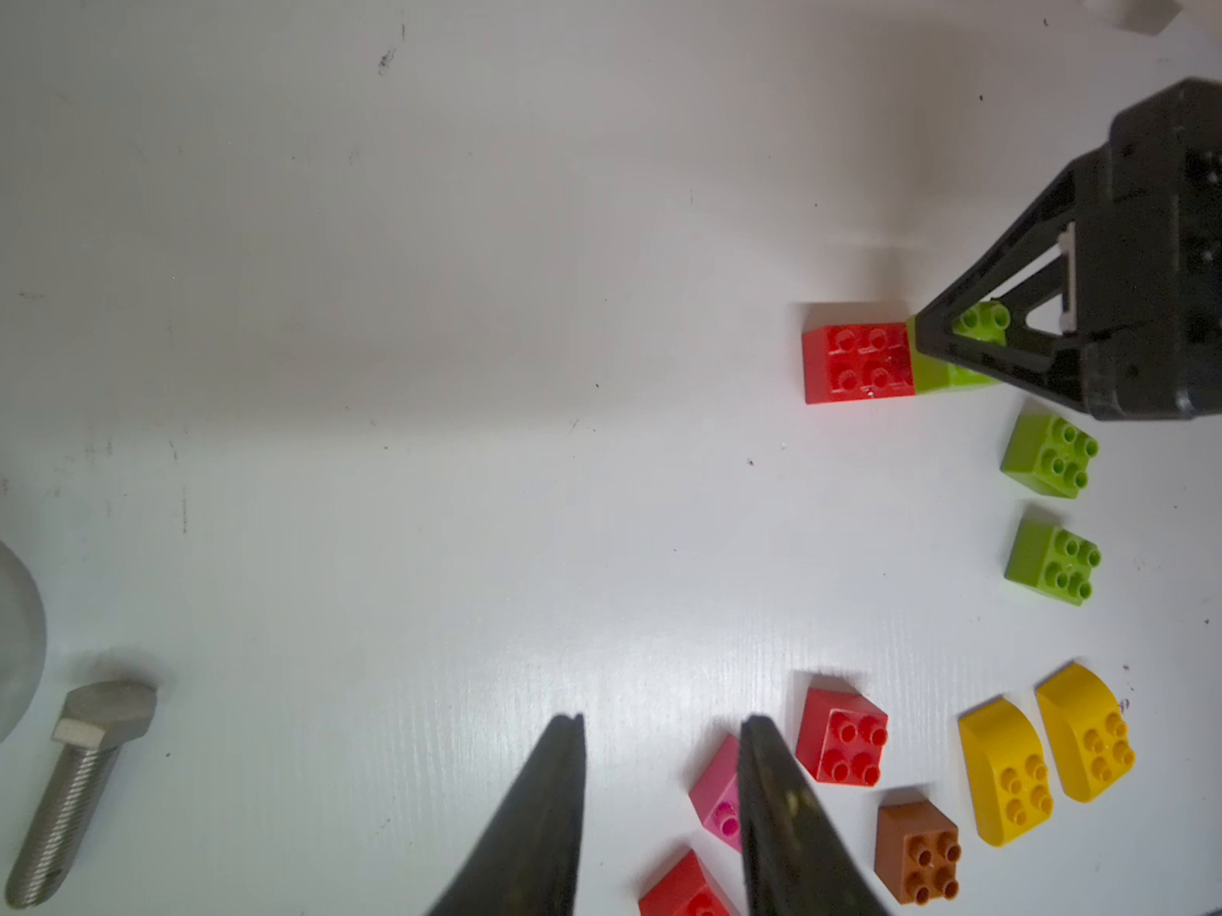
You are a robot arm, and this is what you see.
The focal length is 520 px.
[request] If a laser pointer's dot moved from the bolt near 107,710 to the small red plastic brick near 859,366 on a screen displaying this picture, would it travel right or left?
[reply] right
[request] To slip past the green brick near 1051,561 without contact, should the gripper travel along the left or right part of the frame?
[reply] left
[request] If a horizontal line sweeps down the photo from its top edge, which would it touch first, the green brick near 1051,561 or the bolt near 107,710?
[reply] the green brick
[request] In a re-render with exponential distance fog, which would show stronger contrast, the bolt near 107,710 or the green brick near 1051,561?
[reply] the bolt
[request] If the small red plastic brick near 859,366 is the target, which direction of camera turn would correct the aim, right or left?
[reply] right
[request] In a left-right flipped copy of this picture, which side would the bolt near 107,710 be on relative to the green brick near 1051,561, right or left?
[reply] right
